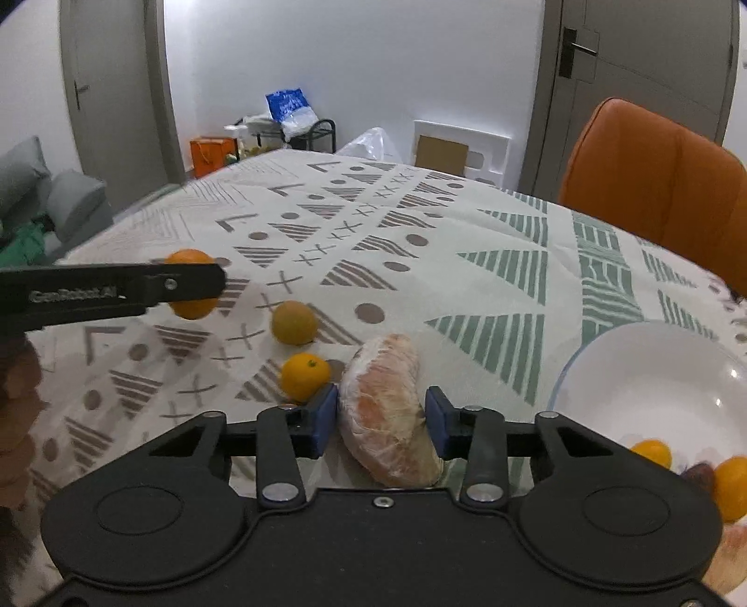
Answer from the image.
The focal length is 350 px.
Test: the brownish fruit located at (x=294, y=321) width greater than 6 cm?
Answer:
nope
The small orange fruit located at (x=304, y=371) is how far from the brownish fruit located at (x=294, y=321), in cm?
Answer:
3.7
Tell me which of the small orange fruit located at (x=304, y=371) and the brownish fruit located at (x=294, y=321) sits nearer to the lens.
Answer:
small orange fruit
